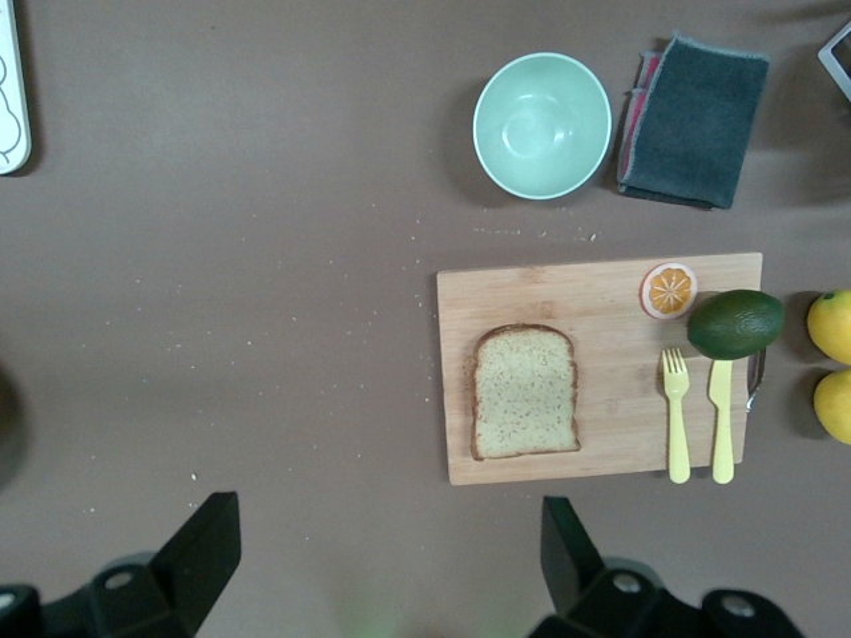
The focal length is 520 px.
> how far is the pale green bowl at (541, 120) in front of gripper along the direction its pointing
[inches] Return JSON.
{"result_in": 13.4}
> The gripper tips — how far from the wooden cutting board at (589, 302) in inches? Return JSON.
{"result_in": 16.0}
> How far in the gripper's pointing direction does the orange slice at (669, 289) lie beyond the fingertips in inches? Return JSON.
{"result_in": 14.1}
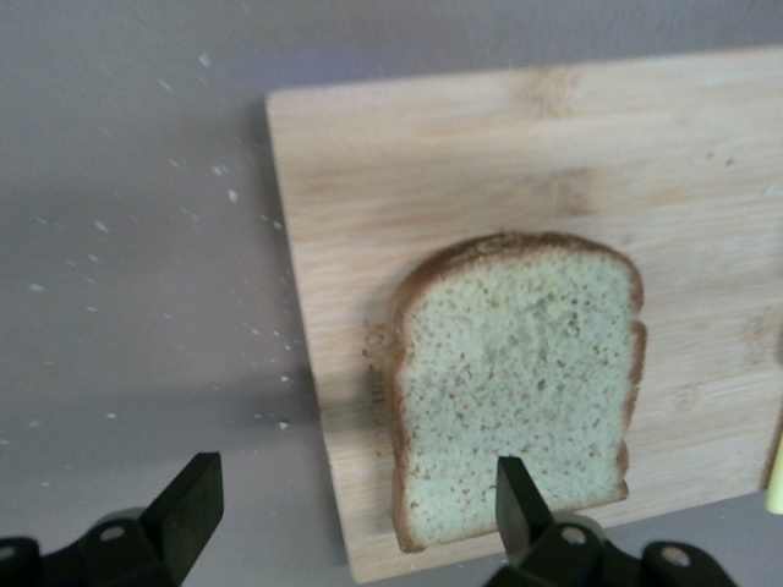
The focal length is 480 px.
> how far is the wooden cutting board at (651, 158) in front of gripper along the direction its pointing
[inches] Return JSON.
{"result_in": 1.2}
